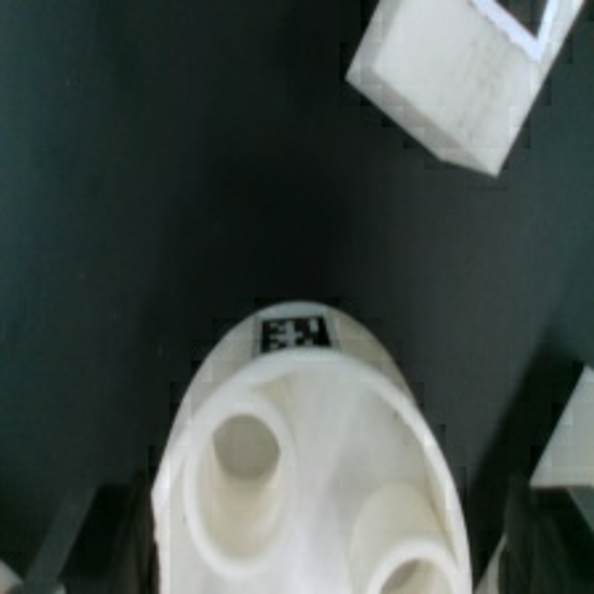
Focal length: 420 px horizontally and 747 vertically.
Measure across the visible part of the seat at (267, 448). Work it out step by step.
Physical span ≈ 7.8 cm
Edge pixels: (165, 448), (438, 448)
Span in pixels = 438 − 165 = 273 px
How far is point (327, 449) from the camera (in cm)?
14.0
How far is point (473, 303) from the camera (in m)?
0.147
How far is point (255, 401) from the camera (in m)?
0.115
